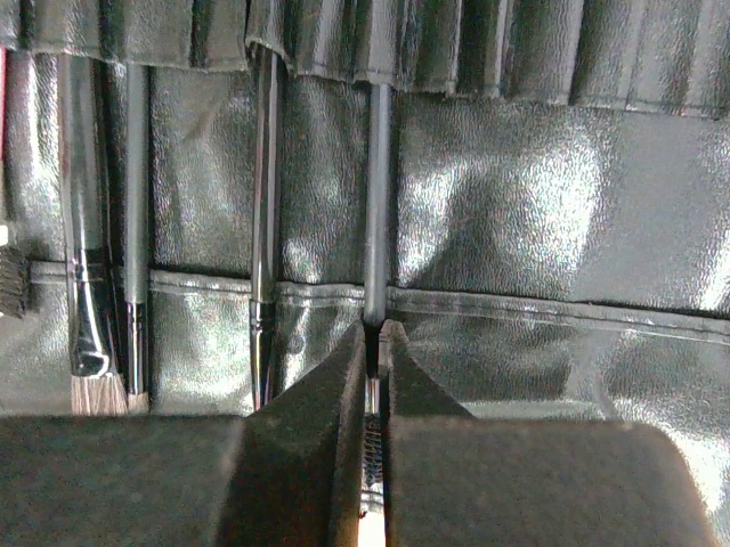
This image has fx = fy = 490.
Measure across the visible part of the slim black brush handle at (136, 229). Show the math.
Real size ≈ 9.5 cm
Edge pixels: (136, 393), (138, 65)
Size in pixels = √((138 - 136)² + (393 - 65)²) = 328 px
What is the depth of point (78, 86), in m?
0.13
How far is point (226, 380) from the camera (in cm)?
15.2
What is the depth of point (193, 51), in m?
0.13
